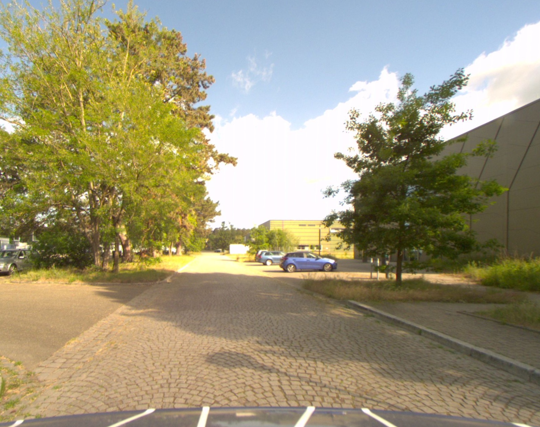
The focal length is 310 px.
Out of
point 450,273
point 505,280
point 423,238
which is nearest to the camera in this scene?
point 423,238

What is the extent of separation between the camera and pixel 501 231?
77.5 feet

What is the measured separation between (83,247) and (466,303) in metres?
15.6

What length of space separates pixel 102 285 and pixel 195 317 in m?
7.35

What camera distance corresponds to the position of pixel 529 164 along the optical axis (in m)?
22.4

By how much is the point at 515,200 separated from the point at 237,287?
19220mm

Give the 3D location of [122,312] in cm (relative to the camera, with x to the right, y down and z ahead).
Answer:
(-393, 261, 744)

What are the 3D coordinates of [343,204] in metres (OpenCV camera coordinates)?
(2.58, -0.28, 12.68)

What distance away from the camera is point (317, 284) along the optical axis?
12.8 metres

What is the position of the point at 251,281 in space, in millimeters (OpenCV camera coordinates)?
(-1085, 3528, 16039)

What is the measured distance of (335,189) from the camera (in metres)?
12.0

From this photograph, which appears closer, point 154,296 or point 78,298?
point 78,298

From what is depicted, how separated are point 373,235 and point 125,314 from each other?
821 centimetres

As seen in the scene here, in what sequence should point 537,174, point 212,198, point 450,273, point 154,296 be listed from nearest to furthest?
point 154,296 → point 450,273 → point 537,174 → point 212,198

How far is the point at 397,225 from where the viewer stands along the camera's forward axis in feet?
34.9

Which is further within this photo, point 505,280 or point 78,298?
point 505,280

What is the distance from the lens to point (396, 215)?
32.6ft

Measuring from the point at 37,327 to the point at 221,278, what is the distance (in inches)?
470

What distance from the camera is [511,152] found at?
77.4ft

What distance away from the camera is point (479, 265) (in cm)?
1995

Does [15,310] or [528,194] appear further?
[528,194]

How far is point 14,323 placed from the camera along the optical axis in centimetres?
561

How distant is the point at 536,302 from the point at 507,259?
11188 mm
